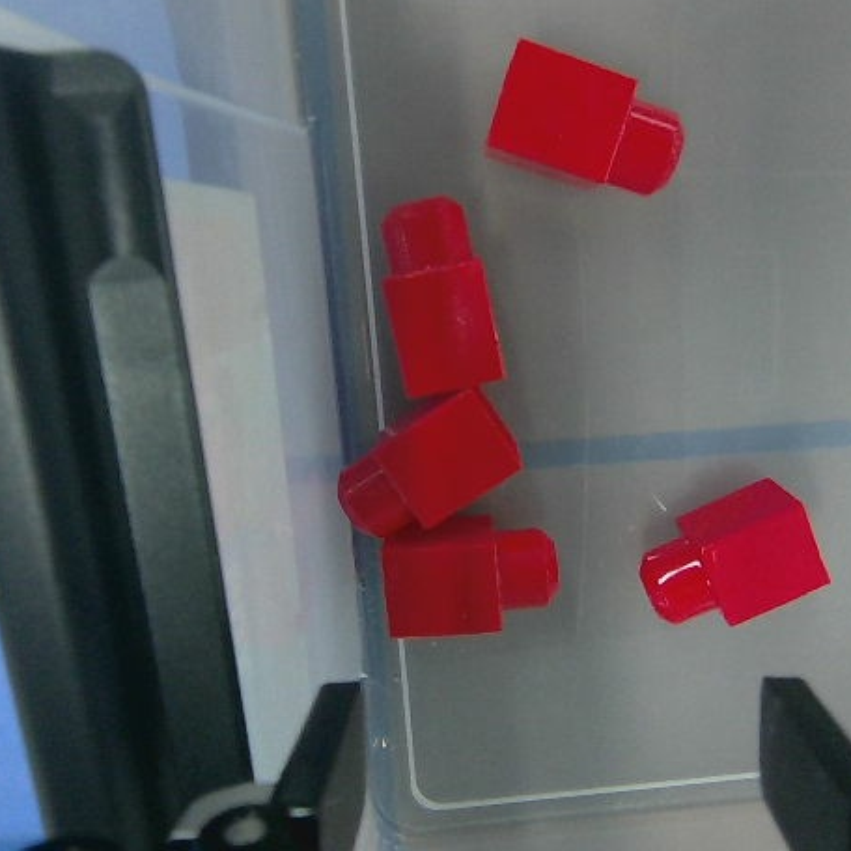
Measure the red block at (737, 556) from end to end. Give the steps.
Real size: about 5.7 cm
Edge pixels: (650, 595), (809, 526)
Size in the image = sqrt((809 - 650)^2 + (595 - 526)^2) = 173 px
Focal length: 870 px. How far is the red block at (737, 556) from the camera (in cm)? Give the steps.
Depth = focal length * real size / size in the image = 870 * 5.7 / 173 = 28.7 cm
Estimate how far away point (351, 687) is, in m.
0.149
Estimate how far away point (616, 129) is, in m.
0.254
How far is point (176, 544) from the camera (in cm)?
13.5
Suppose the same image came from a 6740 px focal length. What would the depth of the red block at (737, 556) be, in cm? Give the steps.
Depth = focal length * real size / size in the image = 6740 * 5.7 / 173 = 222.1 cm
